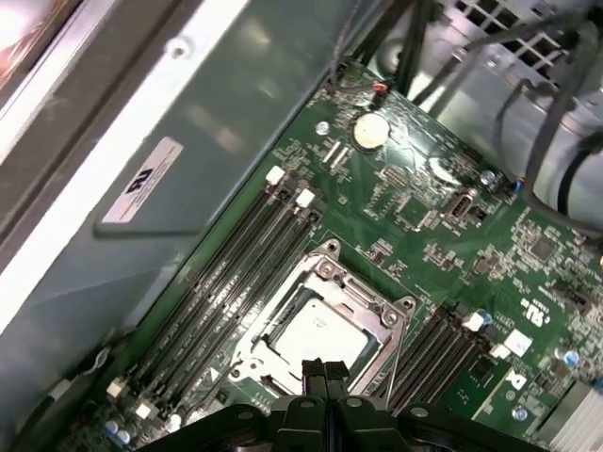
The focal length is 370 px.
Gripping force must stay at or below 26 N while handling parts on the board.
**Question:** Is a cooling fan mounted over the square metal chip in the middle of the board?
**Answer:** No, there is no fan over it.

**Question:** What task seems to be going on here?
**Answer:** Working on a computer's motherboard

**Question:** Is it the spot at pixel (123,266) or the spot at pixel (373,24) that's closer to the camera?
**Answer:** The spot at pixel (123,266).

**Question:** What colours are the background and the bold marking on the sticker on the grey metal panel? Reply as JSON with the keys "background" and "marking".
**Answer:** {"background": "white", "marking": "black"}

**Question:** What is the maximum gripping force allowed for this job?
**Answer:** 26 N

